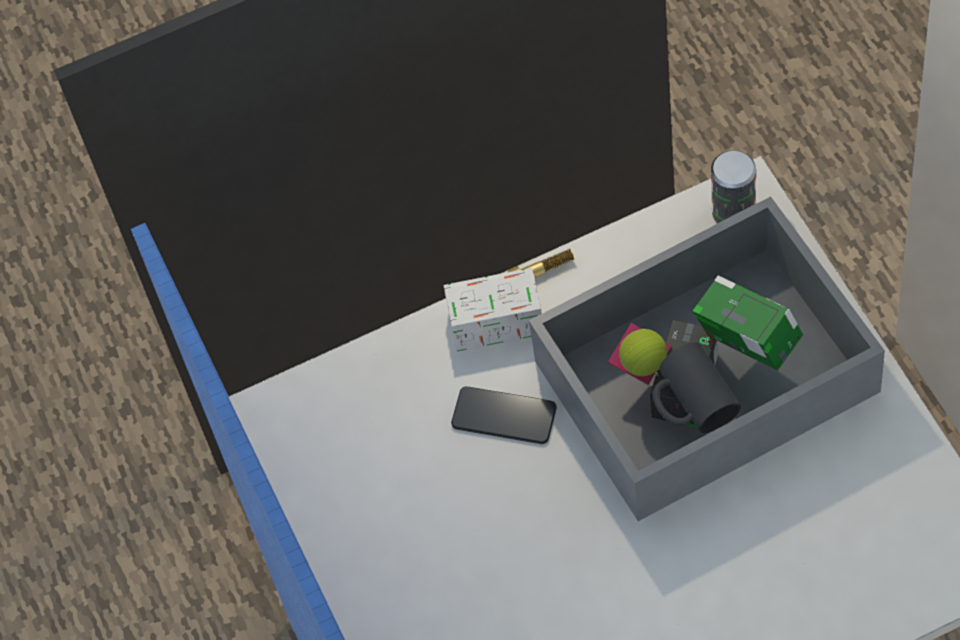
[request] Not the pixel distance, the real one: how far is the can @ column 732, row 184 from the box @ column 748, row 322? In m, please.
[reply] About 0.27 m.
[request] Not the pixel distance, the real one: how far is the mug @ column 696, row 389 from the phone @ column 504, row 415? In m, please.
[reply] About 0.31 m.
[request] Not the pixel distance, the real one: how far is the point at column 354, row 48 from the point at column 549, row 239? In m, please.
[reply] About 0.78 m.
